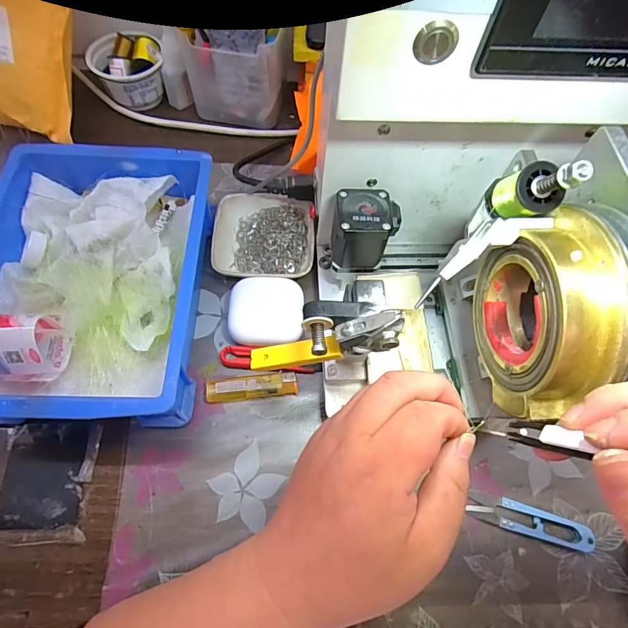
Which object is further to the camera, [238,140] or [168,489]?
[238,140]

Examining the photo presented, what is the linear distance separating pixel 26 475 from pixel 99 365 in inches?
3.87

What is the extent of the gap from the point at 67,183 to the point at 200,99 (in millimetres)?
187

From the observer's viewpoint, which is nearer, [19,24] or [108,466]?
[108,466]

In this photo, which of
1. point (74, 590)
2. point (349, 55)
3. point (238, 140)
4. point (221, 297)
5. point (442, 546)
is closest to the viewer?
point (442, 546)

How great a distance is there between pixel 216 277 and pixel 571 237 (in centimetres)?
30.5

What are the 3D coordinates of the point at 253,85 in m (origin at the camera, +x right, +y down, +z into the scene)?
(-0.066, -0.249, 0.458)

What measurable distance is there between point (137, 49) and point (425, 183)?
364mm

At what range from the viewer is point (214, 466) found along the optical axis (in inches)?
13.39

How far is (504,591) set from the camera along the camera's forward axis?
0.312 meters

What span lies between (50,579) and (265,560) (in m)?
0.212

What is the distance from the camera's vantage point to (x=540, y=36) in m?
0.198

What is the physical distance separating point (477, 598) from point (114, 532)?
0.901 feet

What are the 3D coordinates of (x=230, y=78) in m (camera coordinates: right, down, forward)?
(-0.090, -0.254, 0.453)

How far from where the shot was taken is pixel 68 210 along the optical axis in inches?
15.28

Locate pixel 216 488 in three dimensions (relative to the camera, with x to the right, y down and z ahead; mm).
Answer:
(-77, 138, 333)

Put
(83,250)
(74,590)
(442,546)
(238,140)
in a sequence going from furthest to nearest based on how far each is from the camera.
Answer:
(238,140) → (83,250) → (74,590) → (442,546)

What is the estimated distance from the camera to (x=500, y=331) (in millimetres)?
268

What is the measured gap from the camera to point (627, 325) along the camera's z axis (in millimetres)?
189

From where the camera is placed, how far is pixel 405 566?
0.177 meters

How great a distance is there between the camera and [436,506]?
18.9cm

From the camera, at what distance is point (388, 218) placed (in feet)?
1.047

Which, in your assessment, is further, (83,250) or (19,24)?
(19,24)
